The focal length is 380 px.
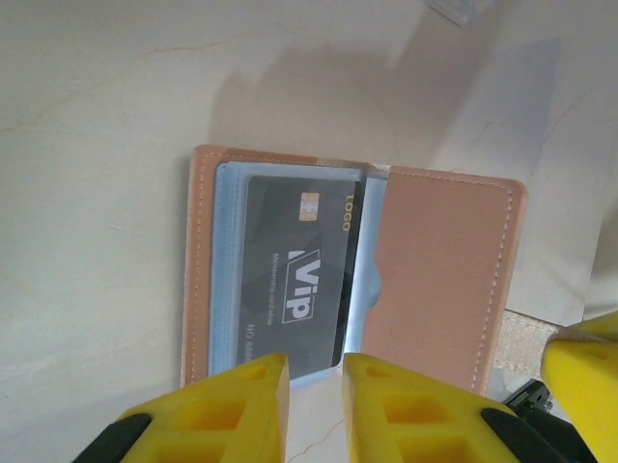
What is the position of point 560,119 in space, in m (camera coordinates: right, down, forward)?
(0.247, -0.110, 0.369)

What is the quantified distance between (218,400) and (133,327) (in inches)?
2.84

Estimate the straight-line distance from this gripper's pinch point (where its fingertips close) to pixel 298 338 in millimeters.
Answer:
65

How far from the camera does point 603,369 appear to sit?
9.8cm

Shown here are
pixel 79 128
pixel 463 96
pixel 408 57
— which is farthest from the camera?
pixel 463 96

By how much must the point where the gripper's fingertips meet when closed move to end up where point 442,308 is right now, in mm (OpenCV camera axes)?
(48, -6, 48)

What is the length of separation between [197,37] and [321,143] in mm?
67

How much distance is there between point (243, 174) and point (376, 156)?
91mm

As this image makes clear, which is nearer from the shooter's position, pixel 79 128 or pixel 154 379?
pixel 79 128

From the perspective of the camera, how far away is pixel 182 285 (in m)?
0.139

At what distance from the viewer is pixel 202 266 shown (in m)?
0.138

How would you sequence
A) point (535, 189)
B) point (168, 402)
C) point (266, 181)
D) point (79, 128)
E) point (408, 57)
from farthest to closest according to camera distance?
point (535, 189) > point (408, 57) > point (266, 181) > point (79, 128) > point (168, 402)

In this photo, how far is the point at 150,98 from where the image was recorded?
0.121 m

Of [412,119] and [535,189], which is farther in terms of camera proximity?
[535,189]

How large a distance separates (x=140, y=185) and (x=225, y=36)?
0.199ft

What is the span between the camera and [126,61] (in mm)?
114

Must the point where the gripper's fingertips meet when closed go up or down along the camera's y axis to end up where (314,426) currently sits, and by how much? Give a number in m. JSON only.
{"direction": "down", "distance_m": 0.070}

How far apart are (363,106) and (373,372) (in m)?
0.140

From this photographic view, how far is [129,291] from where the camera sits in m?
0.127

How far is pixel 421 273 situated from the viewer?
0.489ft

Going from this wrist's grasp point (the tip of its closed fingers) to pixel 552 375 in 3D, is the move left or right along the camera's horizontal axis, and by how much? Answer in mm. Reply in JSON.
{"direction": "right", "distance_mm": 72}

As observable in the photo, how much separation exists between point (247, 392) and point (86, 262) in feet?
0.248

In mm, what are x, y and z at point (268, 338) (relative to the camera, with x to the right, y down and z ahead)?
(-16, 42, 149)

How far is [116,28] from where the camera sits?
0.111 metres

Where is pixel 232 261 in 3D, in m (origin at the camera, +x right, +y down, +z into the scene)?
(-0.027, 0.011, 0.135)

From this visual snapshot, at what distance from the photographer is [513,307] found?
0.369 meters

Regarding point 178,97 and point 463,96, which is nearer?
point 178,97
